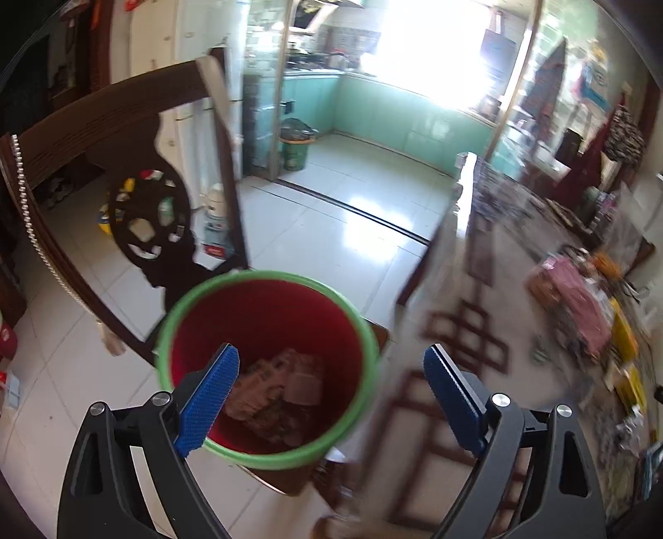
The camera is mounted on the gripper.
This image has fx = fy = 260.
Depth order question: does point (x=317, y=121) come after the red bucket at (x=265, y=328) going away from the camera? yes
